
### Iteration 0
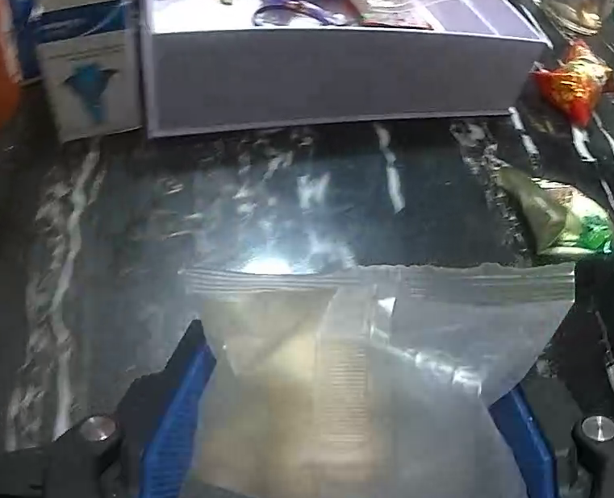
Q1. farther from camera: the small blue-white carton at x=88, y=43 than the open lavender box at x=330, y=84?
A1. Nope

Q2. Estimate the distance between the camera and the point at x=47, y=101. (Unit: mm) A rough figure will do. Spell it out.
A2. Two hundred thirty millimetres

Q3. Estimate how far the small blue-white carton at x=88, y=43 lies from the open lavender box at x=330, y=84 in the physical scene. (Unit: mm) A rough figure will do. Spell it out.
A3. One hundred eighteen millimetres


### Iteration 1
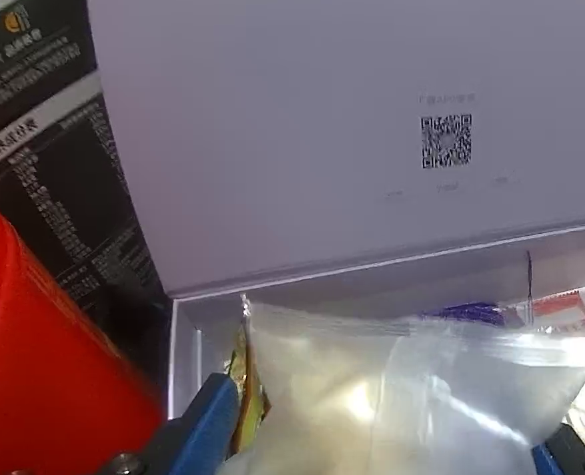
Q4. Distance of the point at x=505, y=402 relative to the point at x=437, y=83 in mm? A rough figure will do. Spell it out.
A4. Ninety-nine millimetres

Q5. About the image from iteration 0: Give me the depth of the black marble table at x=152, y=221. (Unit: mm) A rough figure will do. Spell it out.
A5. Two hundred four millimetres


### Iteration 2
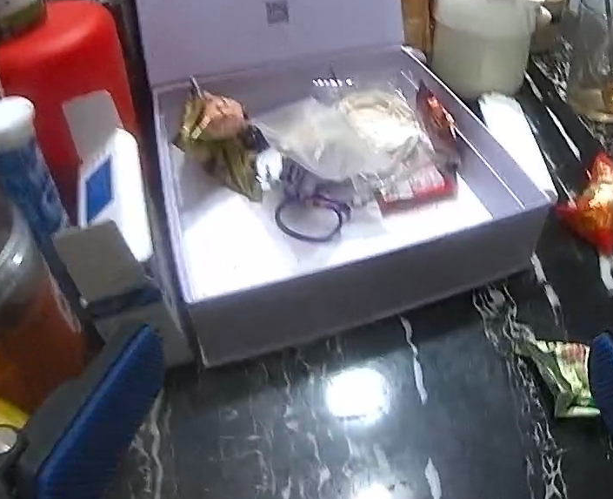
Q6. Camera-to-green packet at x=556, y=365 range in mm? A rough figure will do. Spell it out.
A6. Two hundred seventy-four millimetres

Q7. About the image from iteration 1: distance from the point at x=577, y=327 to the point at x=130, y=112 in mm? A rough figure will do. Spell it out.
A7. Two hundred eighteen millimetres

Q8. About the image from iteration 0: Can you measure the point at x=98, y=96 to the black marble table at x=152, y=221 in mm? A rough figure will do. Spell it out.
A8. Sixty-four millimetres


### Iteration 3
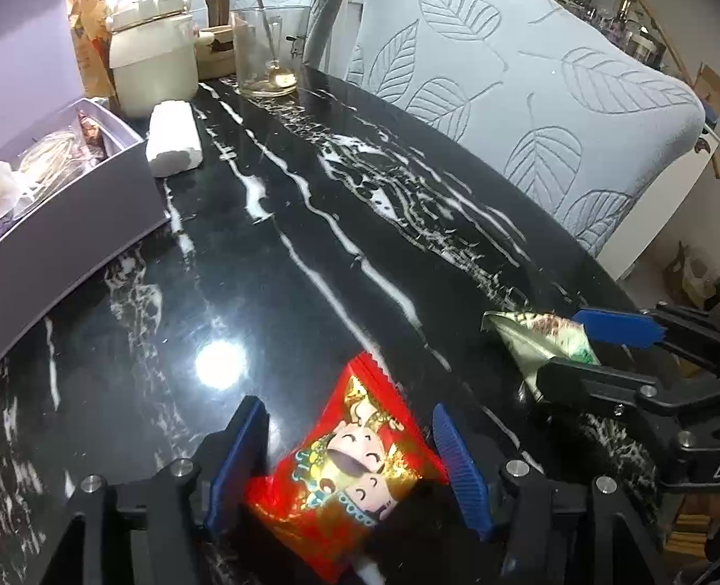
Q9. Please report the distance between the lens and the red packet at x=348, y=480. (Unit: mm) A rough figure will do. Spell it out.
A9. Eighty-one millimetres

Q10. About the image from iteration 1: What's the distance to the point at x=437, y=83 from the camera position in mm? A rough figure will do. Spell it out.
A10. One hundred twenty-two millimetres

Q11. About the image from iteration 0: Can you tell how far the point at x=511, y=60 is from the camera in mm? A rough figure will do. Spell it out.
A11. Two hundred fifty-five millimetres

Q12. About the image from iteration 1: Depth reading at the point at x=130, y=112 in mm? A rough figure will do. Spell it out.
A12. One hundred twenty-four millimetres

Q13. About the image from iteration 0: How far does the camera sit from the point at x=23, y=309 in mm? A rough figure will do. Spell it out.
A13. One hundred sixty-nine millimetres

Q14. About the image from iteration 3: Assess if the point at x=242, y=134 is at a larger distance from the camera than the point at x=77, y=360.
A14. Yep

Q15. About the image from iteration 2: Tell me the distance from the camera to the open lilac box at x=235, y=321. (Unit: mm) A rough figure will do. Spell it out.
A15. Two hundred eighty-three millimetres

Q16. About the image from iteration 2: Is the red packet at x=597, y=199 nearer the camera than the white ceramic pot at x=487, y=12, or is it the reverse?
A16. The red packet

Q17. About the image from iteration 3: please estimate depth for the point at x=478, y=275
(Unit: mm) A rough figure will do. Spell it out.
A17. One hundred eighty-three millimetres

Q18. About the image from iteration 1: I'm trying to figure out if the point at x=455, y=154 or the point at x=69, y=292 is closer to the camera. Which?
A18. The point at x=455, y=154

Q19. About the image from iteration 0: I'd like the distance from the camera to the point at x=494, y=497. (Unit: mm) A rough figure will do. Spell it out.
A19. Eighty-seven millimetres

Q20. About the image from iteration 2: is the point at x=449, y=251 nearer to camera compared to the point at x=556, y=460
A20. Nope

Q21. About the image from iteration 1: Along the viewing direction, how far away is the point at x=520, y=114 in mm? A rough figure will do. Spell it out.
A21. One hundred twenty-six millimetres

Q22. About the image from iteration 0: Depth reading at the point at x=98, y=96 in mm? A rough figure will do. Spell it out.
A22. Two hundred four millimetres

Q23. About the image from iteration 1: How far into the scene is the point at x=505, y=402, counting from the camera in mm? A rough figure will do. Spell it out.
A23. Eighty-one millimetres

